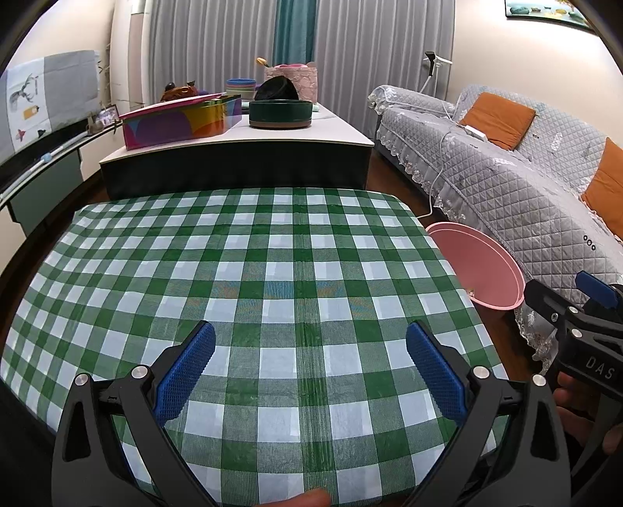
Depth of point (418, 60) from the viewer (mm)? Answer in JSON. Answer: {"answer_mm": 1573}
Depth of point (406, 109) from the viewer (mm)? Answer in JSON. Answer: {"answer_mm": 1459}
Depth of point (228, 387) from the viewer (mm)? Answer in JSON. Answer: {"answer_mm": 171}
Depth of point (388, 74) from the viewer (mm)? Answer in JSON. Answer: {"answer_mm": 1705}
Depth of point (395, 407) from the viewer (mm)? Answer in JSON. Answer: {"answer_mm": 165}
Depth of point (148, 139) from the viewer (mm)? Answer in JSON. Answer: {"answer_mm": 373}
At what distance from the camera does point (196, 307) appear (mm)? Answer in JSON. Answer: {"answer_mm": 231}
